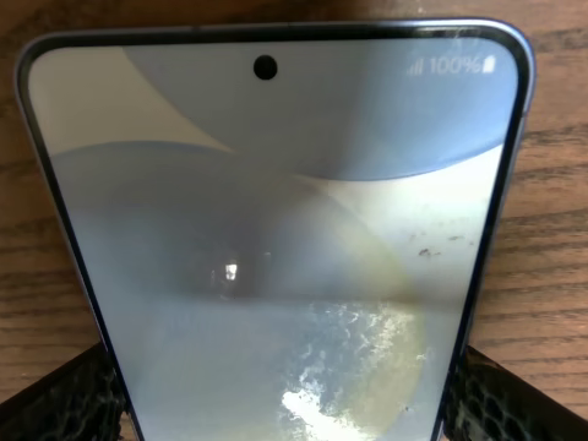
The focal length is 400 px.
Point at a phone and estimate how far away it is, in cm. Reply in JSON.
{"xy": [277, 158], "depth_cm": 6.6}
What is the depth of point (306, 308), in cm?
8.0
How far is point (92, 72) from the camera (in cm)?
6.2
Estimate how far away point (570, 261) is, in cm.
8.2
